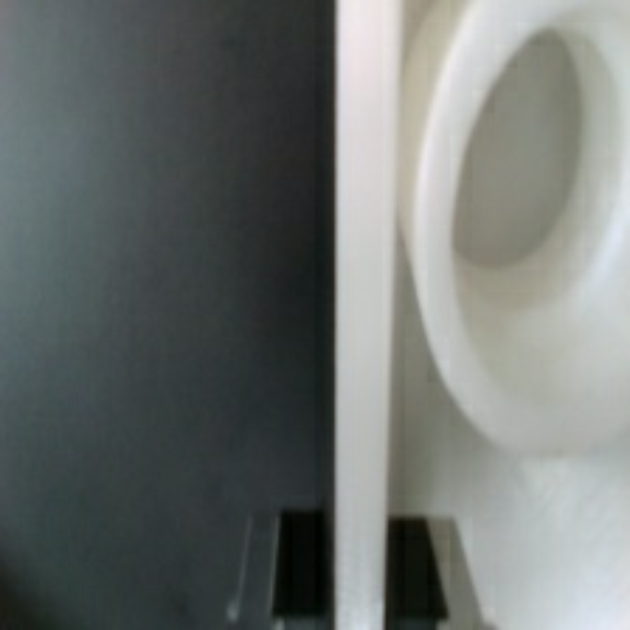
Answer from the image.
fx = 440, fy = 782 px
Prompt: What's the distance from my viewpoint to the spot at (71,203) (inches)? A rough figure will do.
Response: About 4 inches

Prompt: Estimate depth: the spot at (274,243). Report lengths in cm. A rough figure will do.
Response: About 9 centimetres

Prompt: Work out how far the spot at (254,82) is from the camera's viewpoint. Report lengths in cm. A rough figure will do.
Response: About 9 centimetres

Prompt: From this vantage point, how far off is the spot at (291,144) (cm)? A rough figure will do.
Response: About 9 centimetres

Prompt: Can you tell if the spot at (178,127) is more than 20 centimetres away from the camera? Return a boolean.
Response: False

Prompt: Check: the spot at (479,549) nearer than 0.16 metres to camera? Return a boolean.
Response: True

